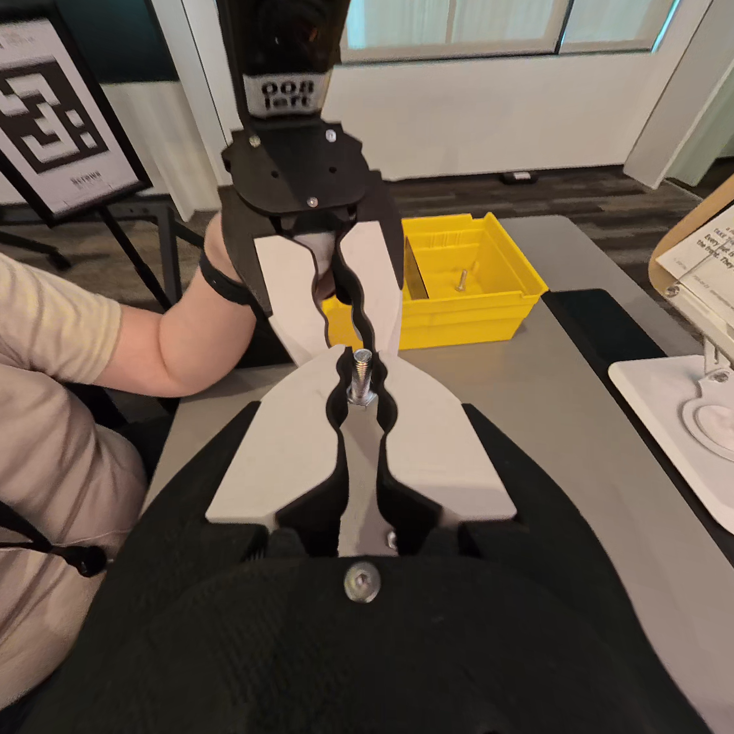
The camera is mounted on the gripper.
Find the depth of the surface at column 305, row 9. approximately 0.102 m
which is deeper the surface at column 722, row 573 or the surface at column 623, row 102 the surface at column 623, row 102
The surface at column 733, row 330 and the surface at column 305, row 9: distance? approximately 0.403 m
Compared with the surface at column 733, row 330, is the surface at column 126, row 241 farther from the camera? yes
